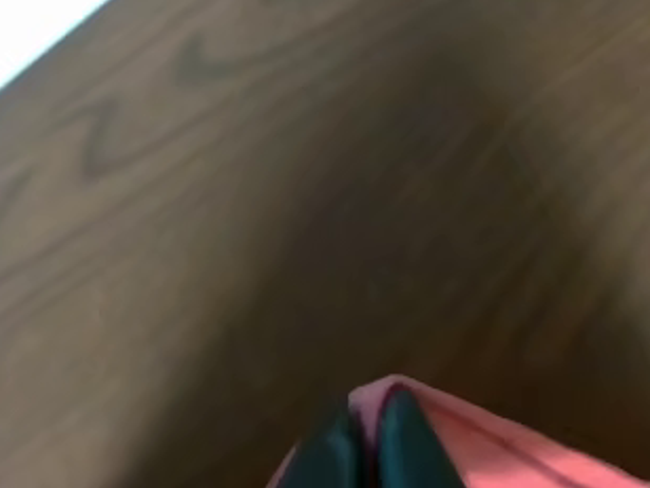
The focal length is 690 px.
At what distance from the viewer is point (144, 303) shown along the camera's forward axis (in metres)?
0.439

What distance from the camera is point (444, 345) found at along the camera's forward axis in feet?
1.240

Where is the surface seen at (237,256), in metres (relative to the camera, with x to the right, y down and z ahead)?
(-0.052, 0.007, 0.420)

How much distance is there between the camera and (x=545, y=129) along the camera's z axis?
36.3cm

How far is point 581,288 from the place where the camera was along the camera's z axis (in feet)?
1.167

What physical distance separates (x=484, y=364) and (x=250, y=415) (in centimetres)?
14.1

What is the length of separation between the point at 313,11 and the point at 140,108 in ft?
0.424

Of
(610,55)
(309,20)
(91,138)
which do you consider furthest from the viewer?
(91,138)

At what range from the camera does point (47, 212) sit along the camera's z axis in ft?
1.526

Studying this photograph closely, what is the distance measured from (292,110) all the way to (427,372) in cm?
17.2

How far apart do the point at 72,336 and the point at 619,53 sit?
372 mm

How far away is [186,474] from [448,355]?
0.175 meters

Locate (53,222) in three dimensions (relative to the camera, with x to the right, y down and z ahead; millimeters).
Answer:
(-178, -15, 463)

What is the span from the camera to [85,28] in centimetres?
45.9

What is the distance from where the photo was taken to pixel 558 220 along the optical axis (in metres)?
0.360

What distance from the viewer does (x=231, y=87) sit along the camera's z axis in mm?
425

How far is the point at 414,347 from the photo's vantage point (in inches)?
15.09

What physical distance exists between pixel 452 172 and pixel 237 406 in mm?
187

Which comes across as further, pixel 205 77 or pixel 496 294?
pixel 205 77

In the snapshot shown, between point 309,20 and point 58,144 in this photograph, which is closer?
point 309,20

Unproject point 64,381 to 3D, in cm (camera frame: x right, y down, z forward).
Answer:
(-16.6, 8.7, 45.6)

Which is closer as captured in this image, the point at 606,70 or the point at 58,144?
the point at 606,70

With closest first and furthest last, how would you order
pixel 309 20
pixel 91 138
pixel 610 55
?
pixel 610 55 < pixel 309 20 < pixel 91 138
